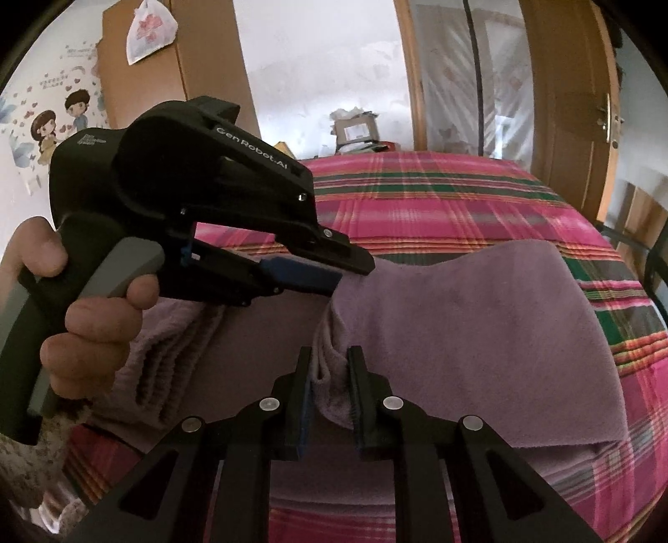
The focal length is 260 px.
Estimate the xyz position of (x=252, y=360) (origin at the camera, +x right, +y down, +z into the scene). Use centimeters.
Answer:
(-5.1, 4.6, 15.1)

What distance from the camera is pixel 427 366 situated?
0.376ft

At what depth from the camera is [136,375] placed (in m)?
0.115

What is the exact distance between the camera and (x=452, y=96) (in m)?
1.155

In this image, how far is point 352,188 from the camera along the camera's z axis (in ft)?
1.244

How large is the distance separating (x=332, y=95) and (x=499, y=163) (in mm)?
1136

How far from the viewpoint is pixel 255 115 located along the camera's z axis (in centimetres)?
132.1

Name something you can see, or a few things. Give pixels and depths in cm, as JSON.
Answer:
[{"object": "plaid bed", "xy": [439, 196], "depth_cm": 31.9}, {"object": "purple towel", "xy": [479, 326], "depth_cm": 11.7}]

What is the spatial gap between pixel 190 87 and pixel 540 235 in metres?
1.404

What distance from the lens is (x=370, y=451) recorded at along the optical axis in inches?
2.46

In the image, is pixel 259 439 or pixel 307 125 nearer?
pixel 259 439

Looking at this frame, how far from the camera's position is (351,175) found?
1.436 ft

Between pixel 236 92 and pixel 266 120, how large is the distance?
0.977ft

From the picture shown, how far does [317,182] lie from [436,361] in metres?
0.395

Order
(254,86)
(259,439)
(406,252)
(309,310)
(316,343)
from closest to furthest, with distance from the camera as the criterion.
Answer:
(259,439) → (316,343) → (309,310) → (406,252) → (254,86)

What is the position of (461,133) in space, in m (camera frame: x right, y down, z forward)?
(0.838, -1.006, 1.309)

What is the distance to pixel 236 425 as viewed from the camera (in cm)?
6.4

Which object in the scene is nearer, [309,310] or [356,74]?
[309,310]
